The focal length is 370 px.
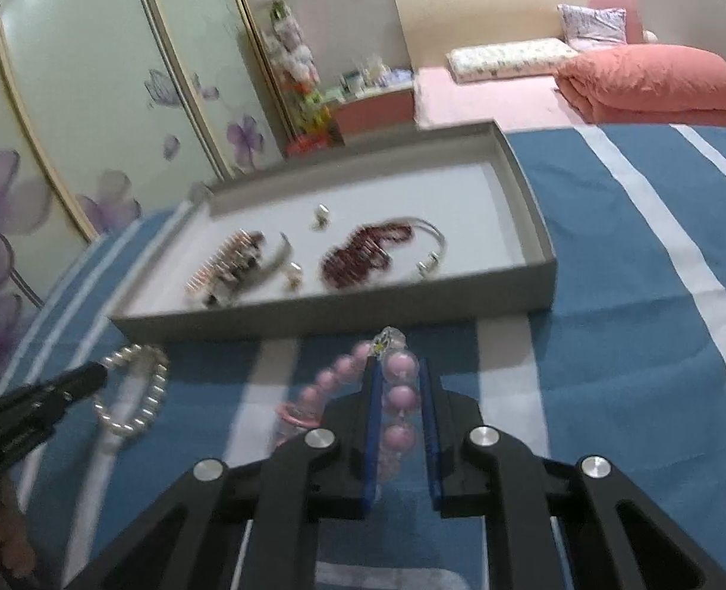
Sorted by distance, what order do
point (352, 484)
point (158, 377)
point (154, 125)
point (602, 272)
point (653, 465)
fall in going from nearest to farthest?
1. point (352, 484)
2. point (653, 465)
3. point (602, 272)
4. point (158, 377)
5. point (154, 125)

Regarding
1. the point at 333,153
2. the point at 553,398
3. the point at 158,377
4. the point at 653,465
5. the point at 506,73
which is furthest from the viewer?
the point at 506,73

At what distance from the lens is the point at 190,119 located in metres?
1.373

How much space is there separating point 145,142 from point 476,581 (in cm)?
151.6

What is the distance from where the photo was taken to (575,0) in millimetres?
1291

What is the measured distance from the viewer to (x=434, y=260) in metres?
0.224

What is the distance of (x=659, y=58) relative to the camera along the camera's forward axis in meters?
0.680

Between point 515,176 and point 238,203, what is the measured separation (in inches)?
11.59

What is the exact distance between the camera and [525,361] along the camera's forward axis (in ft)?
0.533

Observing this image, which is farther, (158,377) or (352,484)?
(158,377)

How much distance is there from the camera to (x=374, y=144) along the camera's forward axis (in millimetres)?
334

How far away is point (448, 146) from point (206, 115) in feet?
5.005

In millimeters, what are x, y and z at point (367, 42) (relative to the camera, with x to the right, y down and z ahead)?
(-13, -1493, 1801)

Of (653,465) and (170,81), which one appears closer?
(653,465)

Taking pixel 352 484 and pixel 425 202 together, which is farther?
pixel 425 202

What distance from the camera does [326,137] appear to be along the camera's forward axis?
1996mm

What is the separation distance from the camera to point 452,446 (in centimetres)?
7.2

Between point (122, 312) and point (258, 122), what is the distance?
1.952m

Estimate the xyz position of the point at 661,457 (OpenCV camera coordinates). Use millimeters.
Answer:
(122, 71, 103)

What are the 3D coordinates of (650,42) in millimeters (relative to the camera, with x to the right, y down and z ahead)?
(1682, -1519, 1267)

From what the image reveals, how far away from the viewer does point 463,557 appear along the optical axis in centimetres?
11.0

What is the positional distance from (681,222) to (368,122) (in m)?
1.907

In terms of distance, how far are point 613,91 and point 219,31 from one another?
1.873 metres
